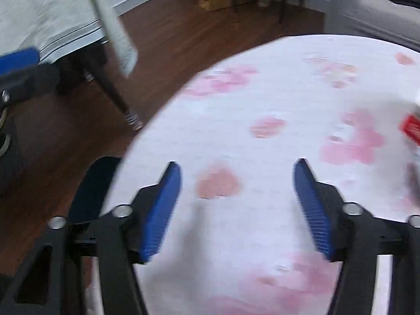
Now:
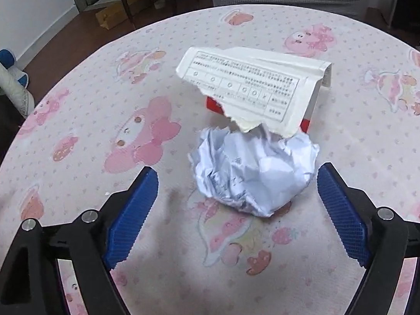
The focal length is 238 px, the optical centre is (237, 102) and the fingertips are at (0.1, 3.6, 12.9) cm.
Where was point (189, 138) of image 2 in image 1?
[395, 150]
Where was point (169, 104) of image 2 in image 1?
[371, 116]
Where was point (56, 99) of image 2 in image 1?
[240, 72]
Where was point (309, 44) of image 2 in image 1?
out of view
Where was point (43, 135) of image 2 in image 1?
[228, 105]
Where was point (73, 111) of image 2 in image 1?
[269, 92]
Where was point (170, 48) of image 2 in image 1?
[359, 67]
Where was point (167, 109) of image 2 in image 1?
[370, 120]
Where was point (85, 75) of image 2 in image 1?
[274, 61]
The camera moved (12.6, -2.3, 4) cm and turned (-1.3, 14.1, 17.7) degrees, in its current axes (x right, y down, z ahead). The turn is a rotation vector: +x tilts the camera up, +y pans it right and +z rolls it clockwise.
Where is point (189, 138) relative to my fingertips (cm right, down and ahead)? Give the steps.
Same point in image 1: (395, 150)
Lens distortion: too large to triangulate
Depth ≈ 15.8 cm
Right of the camera ≈ -3.3 cm
Down from the camera ≈ 2.5 cm
From the fingertips = (right, down, depth) − fingertips = (-3.3, 2.5, 15.8) − (0.1, 3.6, 12.9) = (-3.4, -1.1, 2.9) cm
Between the fingers? no
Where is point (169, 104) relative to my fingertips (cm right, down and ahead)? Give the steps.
Same point in image 1: (371, 116)
Lens distortion: too large to triangulate
Depth ≈ 18.1 cm
Right of the camera = (x − centre x) × depth / focal length = (169 − 237) × 18.1 / 238 = -5.2 cm
Down from the camera = (y − centre y) × depth / focal length = (104 − 102) × 18.1 / 238 = 0.2 cm
From the fingertips = (right, down, depth) − fingertips = (-5.2, 0.2, 18.1) − (0.1, 3.6, 12.9) = (-5.3, -3.4, 5.2) cm
Between the fingers? no
